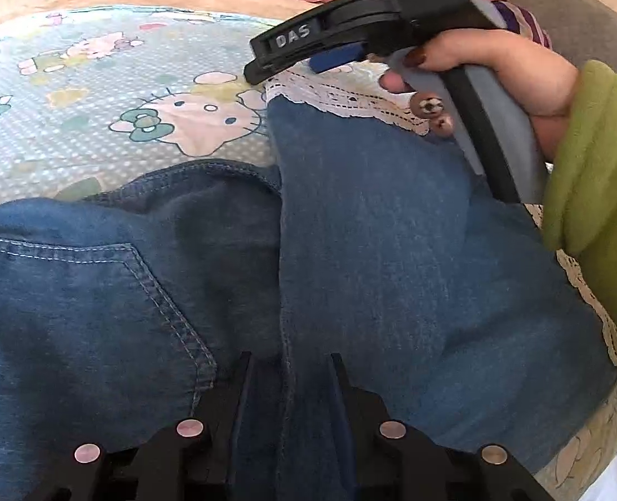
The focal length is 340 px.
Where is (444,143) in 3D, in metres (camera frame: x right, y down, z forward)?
(0.115, -0.092, 0.264)

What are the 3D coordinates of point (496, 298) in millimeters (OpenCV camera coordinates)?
(107, 25, 172)

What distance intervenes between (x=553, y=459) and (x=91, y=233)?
25.3 centimetres

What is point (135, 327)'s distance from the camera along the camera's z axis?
10.5cm

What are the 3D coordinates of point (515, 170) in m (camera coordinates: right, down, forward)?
(0.112, -0.045, 0.156)

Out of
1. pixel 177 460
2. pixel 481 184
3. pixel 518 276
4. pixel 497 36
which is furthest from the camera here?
pixel 481 184

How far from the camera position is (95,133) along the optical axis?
0.175 metres

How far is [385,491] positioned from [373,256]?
105 millimetres

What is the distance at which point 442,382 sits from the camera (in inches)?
5.07

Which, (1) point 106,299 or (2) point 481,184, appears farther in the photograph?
(2) point 481,184

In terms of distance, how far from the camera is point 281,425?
0.102 meters

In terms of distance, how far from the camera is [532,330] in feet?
0.536

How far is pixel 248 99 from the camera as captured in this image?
0.773 feet

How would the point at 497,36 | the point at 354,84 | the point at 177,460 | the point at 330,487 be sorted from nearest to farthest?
the point at 177,460 < the point at 330,487 < the point at 497,36 < the point at 354,84

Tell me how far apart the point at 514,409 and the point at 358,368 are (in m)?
0.088

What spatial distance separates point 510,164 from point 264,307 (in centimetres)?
14.6

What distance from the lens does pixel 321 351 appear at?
0.120 meters

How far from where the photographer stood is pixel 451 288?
157 mm

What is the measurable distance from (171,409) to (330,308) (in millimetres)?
70

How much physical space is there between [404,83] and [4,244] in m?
0.223

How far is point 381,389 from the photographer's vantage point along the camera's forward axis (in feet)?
0.389

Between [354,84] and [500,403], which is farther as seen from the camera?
[354,84]

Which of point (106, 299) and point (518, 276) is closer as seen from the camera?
point (106, 299)
